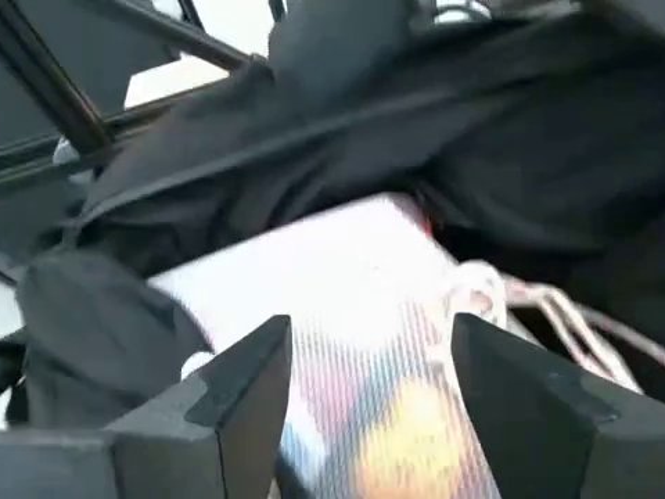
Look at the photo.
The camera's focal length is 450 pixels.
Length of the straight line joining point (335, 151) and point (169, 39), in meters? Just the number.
0.269
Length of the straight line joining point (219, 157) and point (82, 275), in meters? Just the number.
0.096
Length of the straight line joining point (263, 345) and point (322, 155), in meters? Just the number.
0.188
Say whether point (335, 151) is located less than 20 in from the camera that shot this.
Yes
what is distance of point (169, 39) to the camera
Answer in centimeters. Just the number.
42.0
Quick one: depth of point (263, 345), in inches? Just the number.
3.3
